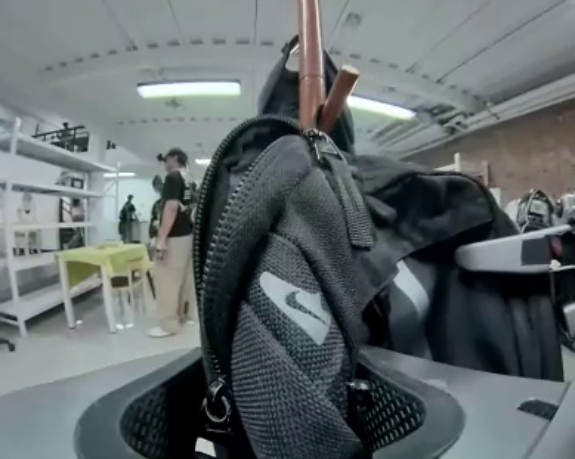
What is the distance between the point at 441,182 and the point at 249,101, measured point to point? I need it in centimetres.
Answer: About 353 cm, straight-line.
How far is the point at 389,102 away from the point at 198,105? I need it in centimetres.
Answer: Just about 270 cm.
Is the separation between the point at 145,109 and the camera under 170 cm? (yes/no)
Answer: No.
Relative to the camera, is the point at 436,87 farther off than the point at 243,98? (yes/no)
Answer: No.
